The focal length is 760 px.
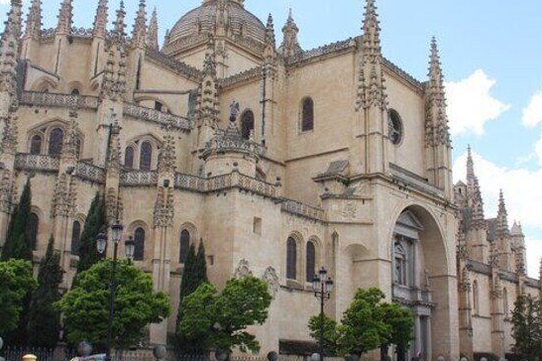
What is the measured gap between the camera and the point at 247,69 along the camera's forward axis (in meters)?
55.2

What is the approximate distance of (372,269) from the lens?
4201 cm

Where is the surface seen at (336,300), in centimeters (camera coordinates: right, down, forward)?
(353, 650, 4079)

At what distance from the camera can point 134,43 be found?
160ft

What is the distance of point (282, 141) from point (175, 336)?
59.3 feet

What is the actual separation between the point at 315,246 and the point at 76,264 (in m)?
13.5

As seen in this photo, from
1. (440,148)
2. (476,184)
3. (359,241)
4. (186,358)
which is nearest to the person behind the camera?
(186,358)

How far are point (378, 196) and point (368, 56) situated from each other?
28.4 ft

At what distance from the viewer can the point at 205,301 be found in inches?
1265

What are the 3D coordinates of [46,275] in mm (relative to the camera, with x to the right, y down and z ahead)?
(-9150, 3856, 31637)

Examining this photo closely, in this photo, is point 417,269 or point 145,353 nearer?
point 145,353

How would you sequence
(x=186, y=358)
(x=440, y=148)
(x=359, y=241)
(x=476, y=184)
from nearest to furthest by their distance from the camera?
(x=186, y=358) → (x=359, y=241) → (x=440, y=148) → (x=476, y=184)

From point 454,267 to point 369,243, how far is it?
9315 mm

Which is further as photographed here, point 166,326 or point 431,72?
point 431,72

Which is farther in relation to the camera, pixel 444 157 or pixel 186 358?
pixel 444 157

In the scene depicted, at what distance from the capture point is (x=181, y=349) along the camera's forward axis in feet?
110

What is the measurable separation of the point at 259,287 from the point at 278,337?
22.7 ft

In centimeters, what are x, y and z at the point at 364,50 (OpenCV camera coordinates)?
(562, -788, 4537)

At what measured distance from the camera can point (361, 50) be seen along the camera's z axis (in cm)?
4575

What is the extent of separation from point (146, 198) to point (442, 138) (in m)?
23.1

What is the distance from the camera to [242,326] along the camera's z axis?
31.7 metres

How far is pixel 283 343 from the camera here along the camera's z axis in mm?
38347

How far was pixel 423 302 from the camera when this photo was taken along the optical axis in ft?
155
